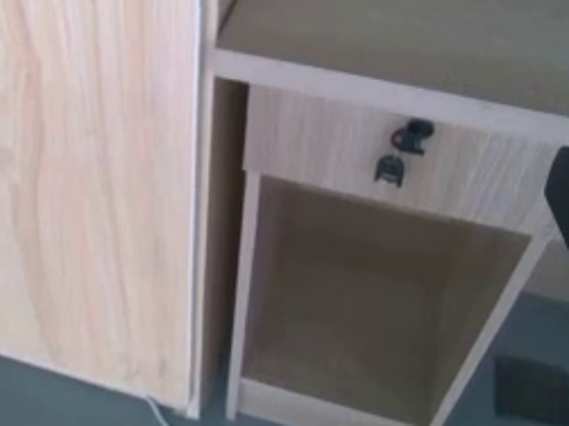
Of the pair the cabinet doors seen at (28, 130) and point (137, 35), the one farther out is the cabinet doors seen at (28, 130).
The distance from the camera to point (266, 12) is 65 centimeters.
Point (114, 415) sits 111 centimeters from the camera.
The camera sees point (372, 232) at a depth of 123 centimeters.
Judging by eye, point (486, 64) is 63 centimeters from the camera.
The z-distance from the camera to point (538, 318) is 130 centimeters.
Point (266, 12) lies at a distance from the cabinet doors seen at (28, 130) of about 26 centimeters.
Looking through the camera, point (48, 234) is about 83 centimeters away.
